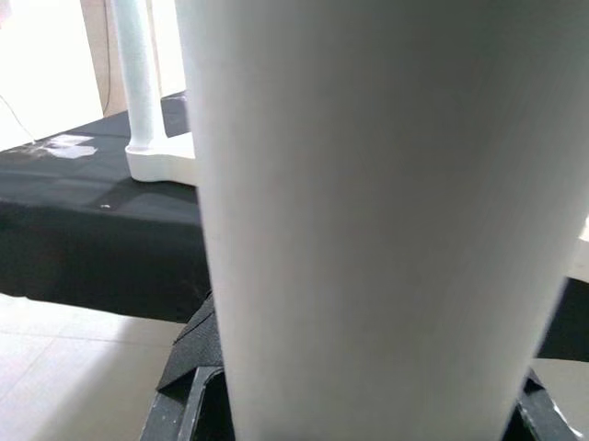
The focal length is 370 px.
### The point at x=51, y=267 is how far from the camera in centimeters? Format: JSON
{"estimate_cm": 38}

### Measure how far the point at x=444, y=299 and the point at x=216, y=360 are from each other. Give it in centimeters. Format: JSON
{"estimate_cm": 4}

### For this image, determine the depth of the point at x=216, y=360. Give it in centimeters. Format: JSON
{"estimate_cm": 7}

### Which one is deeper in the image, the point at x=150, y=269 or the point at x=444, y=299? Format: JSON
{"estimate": "point at x=150, y=269"}

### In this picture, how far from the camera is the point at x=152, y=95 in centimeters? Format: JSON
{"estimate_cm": 42}

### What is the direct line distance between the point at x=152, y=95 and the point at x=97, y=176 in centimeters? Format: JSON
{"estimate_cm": 12}

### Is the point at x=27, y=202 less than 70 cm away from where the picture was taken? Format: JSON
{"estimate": true}

